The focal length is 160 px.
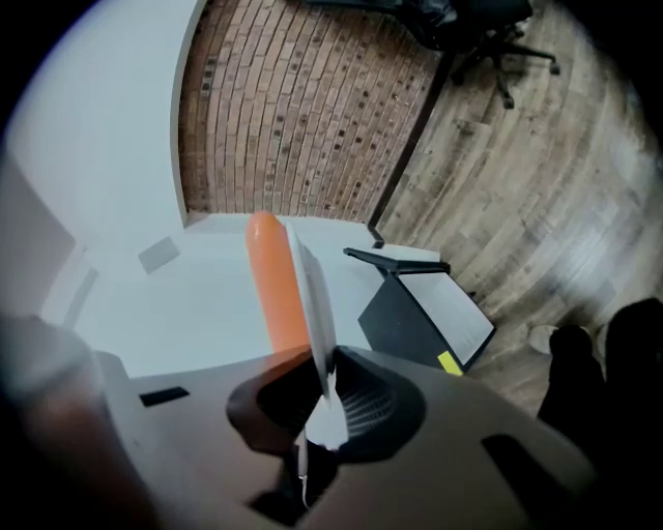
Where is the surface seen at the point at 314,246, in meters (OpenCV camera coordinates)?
(-0.118, -0.115, 0.958)

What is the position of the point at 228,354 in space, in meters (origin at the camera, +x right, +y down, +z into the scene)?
(-0.406, 0.346, 0.489)

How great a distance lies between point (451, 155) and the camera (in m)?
0.668

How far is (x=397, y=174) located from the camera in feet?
3.310

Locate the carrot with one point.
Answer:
(272,276)

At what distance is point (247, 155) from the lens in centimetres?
66.7

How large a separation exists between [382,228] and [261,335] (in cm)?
114.4

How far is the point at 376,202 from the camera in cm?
115.0

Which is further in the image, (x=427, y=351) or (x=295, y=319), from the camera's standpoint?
(x=427, y=351)

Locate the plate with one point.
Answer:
(312, 301)

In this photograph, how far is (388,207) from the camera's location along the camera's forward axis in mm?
1170

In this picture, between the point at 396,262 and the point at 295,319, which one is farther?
the point at 396,262

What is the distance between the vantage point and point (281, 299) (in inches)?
3.98

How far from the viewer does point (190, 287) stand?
0.614 meters

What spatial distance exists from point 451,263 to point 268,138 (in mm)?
1187

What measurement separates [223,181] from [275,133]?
0.390 metres

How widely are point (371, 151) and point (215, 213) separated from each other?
3.464ft

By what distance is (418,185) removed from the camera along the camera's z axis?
35.77 inches
